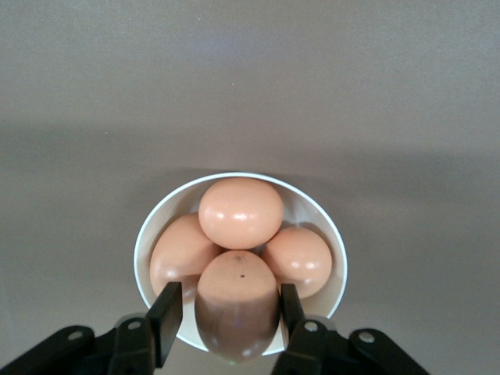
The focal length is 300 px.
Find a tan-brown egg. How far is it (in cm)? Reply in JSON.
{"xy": [240, 212], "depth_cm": 15.6}
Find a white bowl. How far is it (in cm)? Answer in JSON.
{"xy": [305, 212], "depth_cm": 17.8}
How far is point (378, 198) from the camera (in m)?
0.200
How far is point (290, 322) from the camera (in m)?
0.121
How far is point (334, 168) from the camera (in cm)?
19.4
